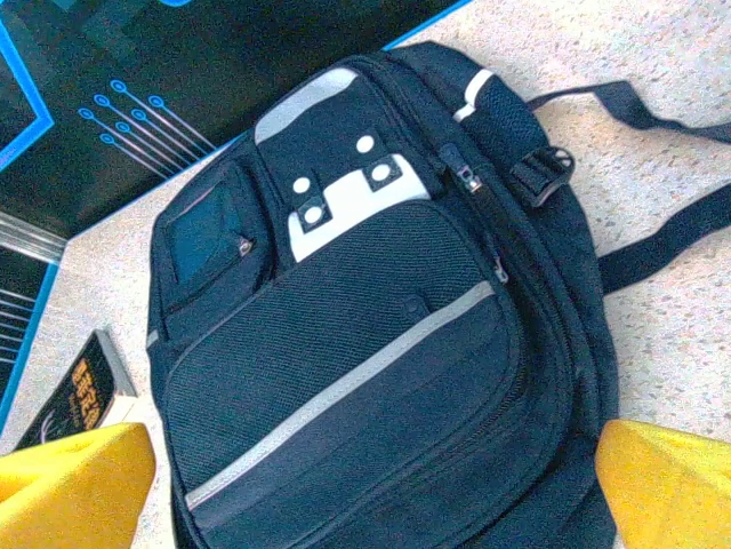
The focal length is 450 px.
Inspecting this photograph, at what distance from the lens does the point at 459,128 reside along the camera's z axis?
0.31m

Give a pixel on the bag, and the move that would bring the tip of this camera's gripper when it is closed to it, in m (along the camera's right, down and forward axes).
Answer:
[377, 343], offset (0.004, 0.001, 0.155)

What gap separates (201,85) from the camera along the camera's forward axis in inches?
21.10

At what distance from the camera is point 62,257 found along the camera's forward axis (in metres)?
0.78

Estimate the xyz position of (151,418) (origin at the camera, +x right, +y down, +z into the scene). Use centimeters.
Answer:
(-22.2, 14.3, 45.6)

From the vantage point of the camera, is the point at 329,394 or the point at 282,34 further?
the point at 282,34

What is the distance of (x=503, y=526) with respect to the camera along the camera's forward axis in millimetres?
194

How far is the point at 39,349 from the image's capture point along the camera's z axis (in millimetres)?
683

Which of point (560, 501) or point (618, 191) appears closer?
point (560, 501)

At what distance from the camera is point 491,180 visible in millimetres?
282

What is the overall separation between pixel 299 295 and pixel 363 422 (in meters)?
0.10

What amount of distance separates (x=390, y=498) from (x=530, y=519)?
0.208 ft

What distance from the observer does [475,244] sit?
0.821ft

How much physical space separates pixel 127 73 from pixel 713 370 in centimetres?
61.6

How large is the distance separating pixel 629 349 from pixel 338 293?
0.17 meters

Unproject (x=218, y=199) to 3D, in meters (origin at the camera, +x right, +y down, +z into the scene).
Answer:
(-0.136, -0.073, 0.410)

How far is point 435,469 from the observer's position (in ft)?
0.68

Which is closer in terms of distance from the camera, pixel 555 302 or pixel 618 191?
pixel 555 302
